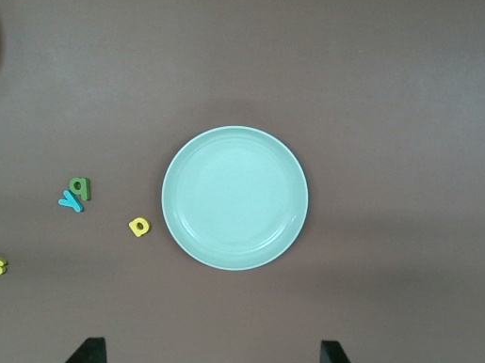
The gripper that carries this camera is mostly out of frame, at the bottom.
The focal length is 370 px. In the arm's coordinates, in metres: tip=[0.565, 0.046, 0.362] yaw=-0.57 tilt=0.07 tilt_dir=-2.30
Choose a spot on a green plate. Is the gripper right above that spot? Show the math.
Green plate: at (234, 196)
Where the gripper would land: (233, 211)
Offset right in the picture ≈ 0.003 m
Offset up in the picture ≈ 0.022 m
Picture right, in the arm's axes = (cos(yaw), sin(yaw)) = (cos(-0.57), sin(-0.57)) = (0.842, -0.540)
Picture up, in the arm's axes = (-sin(yaw), cos(yaw)) = (0.540, 0.842)
Move = offset right × picture right + offset up × picture up = 0.003 × (0.842, -0.540) + 0.022 × (0.540, 0.842) = (0.014, 0.017) m
Goal = tip + move = (0.565, 0.046) + (0.014, 0.017) = (0.579, 0.063) m
Distance to move = √(0.014² + 0.017²) = 0.022 m
Lined up (within 0.02 m)? 0.022 ≥ 0.02, so no
